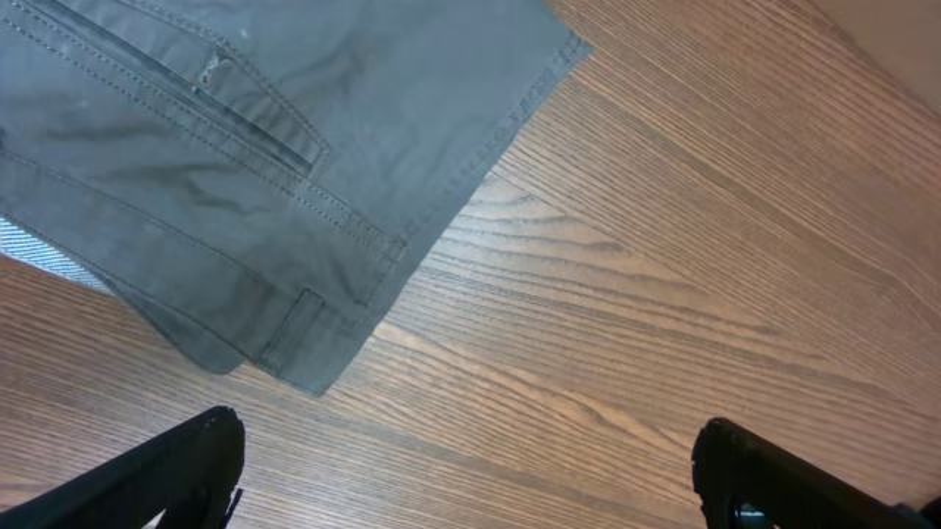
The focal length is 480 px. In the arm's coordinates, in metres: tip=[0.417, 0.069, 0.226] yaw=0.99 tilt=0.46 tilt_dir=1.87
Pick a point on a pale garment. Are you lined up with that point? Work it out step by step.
Pale garment: pixel (53, 253)
Spot straight below the gripper: (373, 294)
Offset right in the picture ≈ -0.157 m
Offset up in the picture ≈ 0.021 m
Picture right, in the arm's axes = (cos(yaw), sin(yaw)) = (cos(0.99), sin(0.99)) = (0.549, 0.836)
Picture up, in the arm's axes = (-sin(yaw), cos(yaw)) = (-0.836, 0.549)
Move = offset right * picture right + offset up * picture up = -0.157 * (0.549, 0.836) + 0.021 * (-0.836, 0.549) = (-0.104, -0.120) m
New position = tip + move = (0.417, 0.069) + (-0.104, -0.120) = (0.313, -0.051) m
Length of the move = sqrt((-0.104)^2 + (-0.120)^2) = 0.159 m
Lined up (within 0.02 m)? 0.159 >= 0.02, so no
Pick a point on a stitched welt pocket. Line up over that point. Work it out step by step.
Stitched welt pocket: pixel (272, 132)
Spot straight below the gripper: (373, 294)
Offset right in the picture ≈ -0.048 m
Offset up in the picture ≈ 0.081 m
Picture right, in the arm's axes = (cos(yaw), sin(yaw)) = (cos(0.99), sin(0.99)) = (0.549, 0.836)
Picture up, in the arm's axes = (-sin(yaw), cos(yaw)) = (-0.836, 0.549)
Move = offset right * picture right + offset up * picture up = -0.048 * (0.549, 0.836) + 0.081 * (-0.836, 0.549) = (-0.094, 0.004) m
New position = tip + move = (0.417, 0.069) + (-0.094, 0.004) = (0.323, 0.073) m
Length of the move = sqrt((-0.094)^2 + 0.004^2) = 0.094 m
Lined up before moving (within 0.02 m)? 0.094 >= 0.02, so no
